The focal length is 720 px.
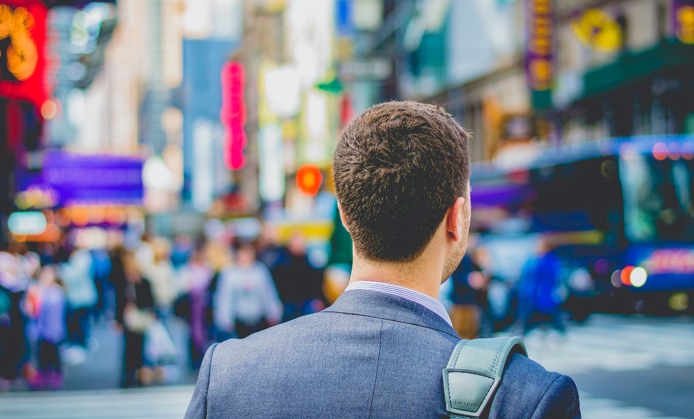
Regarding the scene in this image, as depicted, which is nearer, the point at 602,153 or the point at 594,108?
the point at 602,153

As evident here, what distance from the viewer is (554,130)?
91.6ft

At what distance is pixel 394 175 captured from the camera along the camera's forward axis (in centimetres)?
155

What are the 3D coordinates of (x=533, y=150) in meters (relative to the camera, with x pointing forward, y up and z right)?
(28.56, 2.35, 7.37)

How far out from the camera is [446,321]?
160cm

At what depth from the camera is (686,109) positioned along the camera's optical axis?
21.0 meters

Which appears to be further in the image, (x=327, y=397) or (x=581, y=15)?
(x=581, y=15)

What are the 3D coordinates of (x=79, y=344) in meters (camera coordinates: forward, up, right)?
(13.38, -2.49, -4.95)

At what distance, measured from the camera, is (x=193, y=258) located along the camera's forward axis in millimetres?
12188

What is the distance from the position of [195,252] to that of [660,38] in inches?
557

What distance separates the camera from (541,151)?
26969 mm

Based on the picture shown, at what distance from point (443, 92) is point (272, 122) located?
23841 mm

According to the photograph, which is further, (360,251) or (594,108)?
(594,108)

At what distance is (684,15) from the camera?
17.6 m

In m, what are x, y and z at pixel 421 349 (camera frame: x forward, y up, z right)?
(1.47, -0.28, 0.15)

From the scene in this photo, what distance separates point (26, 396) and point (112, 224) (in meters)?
49.7

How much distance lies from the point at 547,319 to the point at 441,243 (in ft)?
37.9

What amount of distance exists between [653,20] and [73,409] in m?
20.4

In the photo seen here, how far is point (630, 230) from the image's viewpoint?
15086 mm

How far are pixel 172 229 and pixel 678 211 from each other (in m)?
40.2

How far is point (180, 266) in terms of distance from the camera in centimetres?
1736

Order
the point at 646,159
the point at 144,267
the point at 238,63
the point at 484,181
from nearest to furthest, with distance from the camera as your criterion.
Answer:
the point at 144,267 < the point at 646,159 < the point at 484,181 < the point at 238,63

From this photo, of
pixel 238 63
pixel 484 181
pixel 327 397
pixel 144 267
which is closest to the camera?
pixel 327 397
